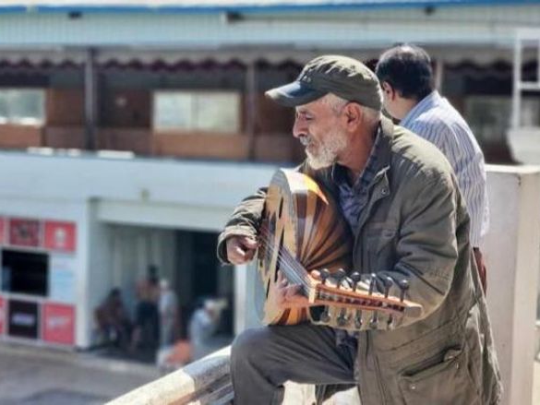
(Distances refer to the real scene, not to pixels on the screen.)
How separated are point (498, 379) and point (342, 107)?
1.08m

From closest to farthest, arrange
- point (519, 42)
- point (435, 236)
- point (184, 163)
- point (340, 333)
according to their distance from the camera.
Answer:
1. point (435, 236)
2. point (340, 333)
3. point (519, 42)
4. point (184, 163)

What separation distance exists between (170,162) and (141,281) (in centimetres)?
262

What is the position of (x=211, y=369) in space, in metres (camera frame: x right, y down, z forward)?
(-0.23, 0.65, 3.73)

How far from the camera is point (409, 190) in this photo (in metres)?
2.88

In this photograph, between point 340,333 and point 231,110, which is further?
point 231,110

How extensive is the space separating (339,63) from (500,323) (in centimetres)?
184

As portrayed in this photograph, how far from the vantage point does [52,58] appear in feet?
65.8

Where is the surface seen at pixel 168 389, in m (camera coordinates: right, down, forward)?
(-0.36, 0.67, 3.43)

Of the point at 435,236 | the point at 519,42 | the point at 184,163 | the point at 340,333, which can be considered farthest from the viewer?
the point at 184,163

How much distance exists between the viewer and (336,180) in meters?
3.27

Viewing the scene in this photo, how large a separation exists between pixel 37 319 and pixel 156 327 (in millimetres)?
2537

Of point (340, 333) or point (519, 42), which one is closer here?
point (340, 333)

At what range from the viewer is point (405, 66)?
156 inches

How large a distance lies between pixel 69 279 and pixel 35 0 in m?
5.49

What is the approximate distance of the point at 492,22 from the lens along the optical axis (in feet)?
50.7

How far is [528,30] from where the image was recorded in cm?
1392

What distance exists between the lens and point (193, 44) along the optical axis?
18.2 m

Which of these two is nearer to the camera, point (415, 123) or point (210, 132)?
point (415, 123)

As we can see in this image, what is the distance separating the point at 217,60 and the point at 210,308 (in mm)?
4882

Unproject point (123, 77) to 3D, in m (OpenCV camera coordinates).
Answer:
(-3.22, -2.76, 21.18)

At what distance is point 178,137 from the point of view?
2033 cm

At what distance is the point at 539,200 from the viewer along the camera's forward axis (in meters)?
4.59
